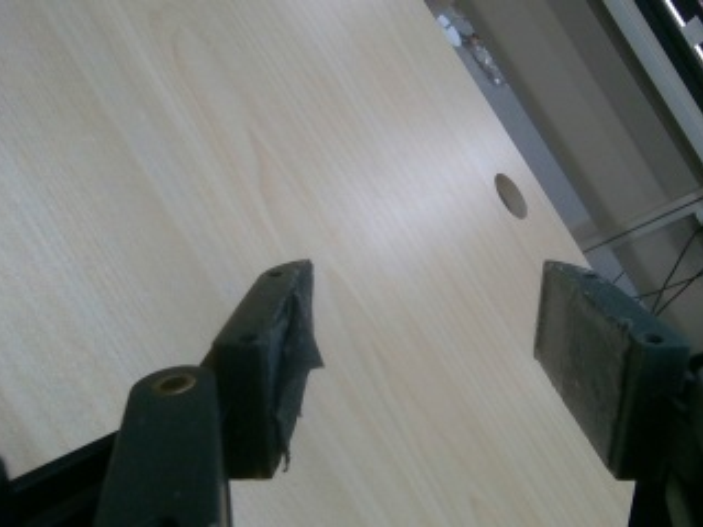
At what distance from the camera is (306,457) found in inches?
8.33

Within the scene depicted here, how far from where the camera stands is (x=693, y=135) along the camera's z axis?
134.5cm

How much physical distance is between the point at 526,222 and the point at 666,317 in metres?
1.714

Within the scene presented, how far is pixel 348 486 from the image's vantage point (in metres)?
0.219

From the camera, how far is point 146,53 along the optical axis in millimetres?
245

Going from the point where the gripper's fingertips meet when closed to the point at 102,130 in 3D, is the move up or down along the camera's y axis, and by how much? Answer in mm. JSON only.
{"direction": "up", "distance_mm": 64}

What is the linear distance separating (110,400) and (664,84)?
1.650 m

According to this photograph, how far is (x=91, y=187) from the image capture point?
19.9cm

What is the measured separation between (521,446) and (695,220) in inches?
68.75

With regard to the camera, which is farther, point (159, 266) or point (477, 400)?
point (477, 400)

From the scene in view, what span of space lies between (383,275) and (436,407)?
8.4 centimetres

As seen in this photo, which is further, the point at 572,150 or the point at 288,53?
the point at 572,150

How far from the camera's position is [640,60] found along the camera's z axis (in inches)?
54.46

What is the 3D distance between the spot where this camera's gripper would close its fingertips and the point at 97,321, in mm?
129

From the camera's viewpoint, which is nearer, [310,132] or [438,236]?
[310,132]

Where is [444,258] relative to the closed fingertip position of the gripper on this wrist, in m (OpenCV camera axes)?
(0.053, -0.010, 0.234)

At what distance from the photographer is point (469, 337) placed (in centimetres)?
32.6

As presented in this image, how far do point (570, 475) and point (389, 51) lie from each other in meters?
0.374

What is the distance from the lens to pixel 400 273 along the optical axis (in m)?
0.305

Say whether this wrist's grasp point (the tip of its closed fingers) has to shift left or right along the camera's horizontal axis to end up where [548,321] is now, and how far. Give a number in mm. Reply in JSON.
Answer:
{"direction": "right", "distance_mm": 26}

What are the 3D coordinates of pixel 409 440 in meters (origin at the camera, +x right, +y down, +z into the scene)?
(0.031, 0.094, 0.253)

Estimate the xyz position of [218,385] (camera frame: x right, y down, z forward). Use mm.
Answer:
(-20, 18, 72)

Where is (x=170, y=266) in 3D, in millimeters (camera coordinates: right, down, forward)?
(-76, 1, 207)

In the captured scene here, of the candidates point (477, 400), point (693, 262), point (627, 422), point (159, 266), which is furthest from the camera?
point (693, 262)

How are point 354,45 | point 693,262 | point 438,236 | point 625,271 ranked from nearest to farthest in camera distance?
point 438,236 < point 354,45 < point 693,262 < point 625,271

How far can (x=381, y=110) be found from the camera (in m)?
0.369

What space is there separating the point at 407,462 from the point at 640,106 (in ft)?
5.787
